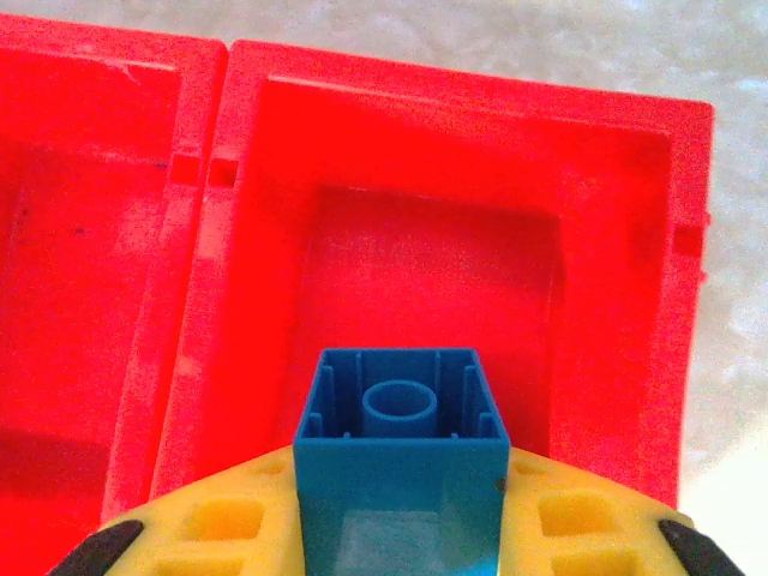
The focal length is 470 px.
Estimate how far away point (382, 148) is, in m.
0.144
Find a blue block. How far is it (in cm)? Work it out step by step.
Pixel: (401, 444)
Edges: (295, 462), (507, 462)
Apparent span = 507 − 295 = 212 px
True span ≈ 3.2 cm
Distance from the camera = focal length × true span / apparent span = 470 × 3.2 / 212 = 7.1 cm
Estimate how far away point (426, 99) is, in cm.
11.3
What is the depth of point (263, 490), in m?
0.072
